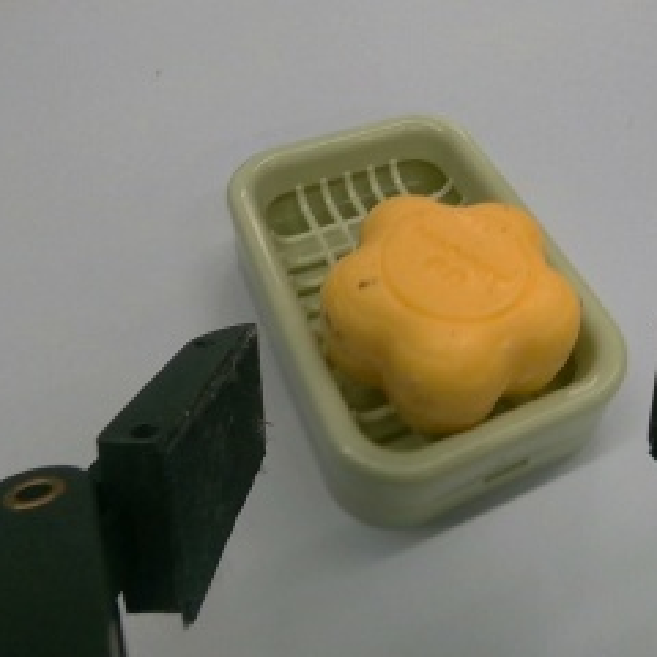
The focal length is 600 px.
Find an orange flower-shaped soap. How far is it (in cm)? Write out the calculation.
Position in the image: (447, 305)
Opposite edges: (362, 236), (548, 381)
Size in pixels = sqrt((548 - 362)^2 + (381 - 236)^2) = 236 px
Physical size ≈ 6.3 cm
Depth = focal length * physical size / size in pixels = 600 * 6.3 / 236 = 16.0 cm
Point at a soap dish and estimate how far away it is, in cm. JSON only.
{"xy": [307, 187], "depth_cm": 20.3}
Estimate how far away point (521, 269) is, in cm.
15.4
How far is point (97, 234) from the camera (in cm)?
21.3
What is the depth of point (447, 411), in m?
0.143
